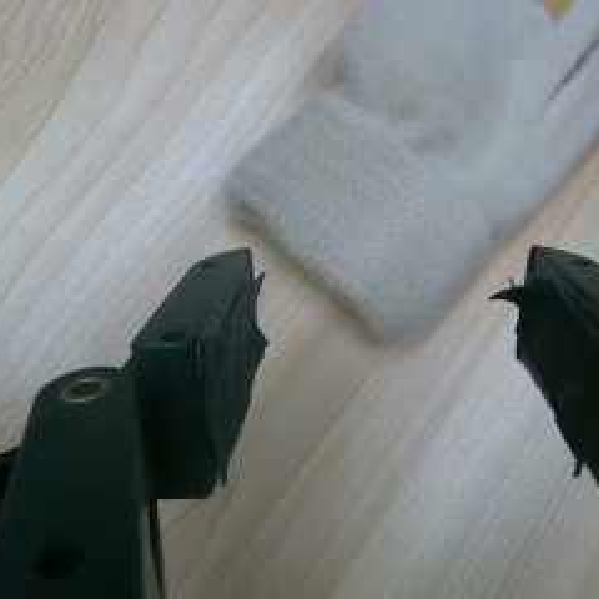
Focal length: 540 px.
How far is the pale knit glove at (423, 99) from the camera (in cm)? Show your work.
Real size ≈ 8.7 cm
Opposite edges: (345, 29), (540, 204)
Size in the image = sqrt((540 - 345)^2 + (204 - 29)^2) = 262 px
Distance from the camera = focal length * real size / size in the image = 540 * 8.7 / 262 = 17.9 cm
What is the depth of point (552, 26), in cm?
20.3
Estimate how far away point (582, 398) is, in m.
0.085
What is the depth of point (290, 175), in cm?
16.3
